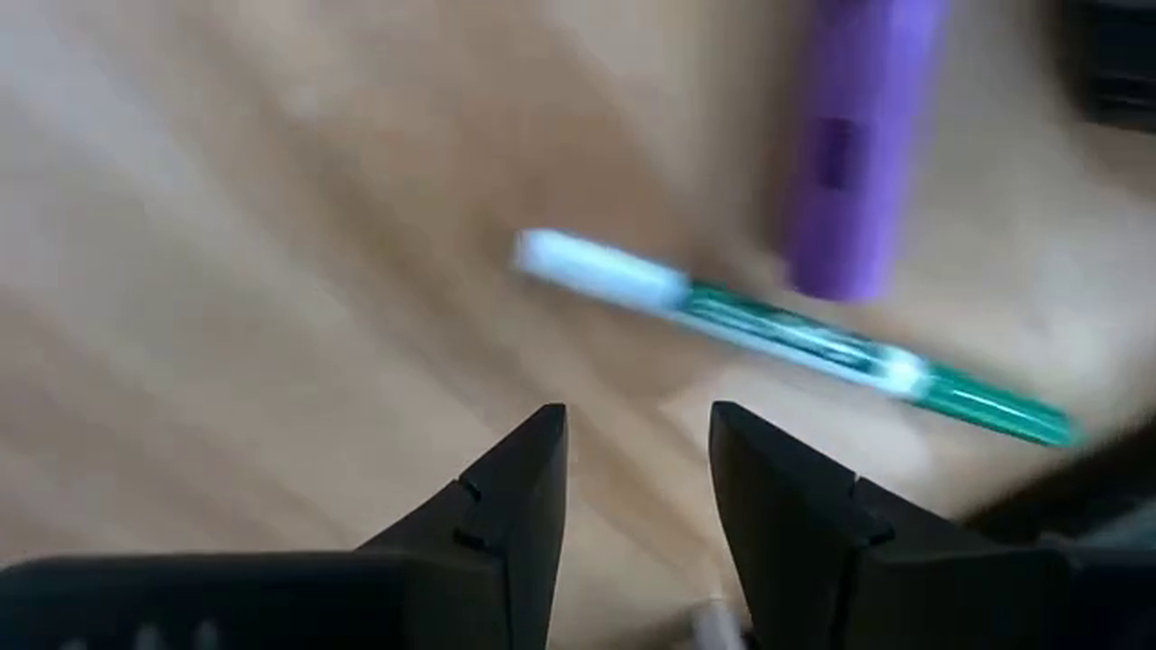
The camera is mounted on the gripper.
> Which way should I slide the crop box to centre the green-and-white marker at pixel x=793, y=340, right or left?
Right.
> If the left half of the photo were blacked out, could you still see the green-and-white marker at pixel x=793, y=340?
Yes.
> If paint floods the photo upward from the bottom, does the green-and-white marker at pixel x=793, y=340 stay clear of it longer than the purple marker at pixel x=858, y=147?
No.
